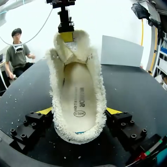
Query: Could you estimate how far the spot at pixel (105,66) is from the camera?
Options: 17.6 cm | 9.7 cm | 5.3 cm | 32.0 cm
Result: 32.0 cm
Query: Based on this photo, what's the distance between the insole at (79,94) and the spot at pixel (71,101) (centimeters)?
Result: 1.9 cm
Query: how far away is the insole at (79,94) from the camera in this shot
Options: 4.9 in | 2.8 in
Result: 4.9 in
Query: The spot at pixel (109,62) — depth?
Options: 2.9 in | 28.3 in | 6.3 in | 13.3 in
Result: 13.3 in
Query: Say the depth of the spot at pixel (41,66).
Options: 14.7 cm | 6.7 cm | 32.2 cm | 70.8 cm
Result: 32.2 cm
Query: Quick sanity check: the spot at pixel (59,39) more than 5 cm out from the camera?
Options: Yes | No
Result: Yes
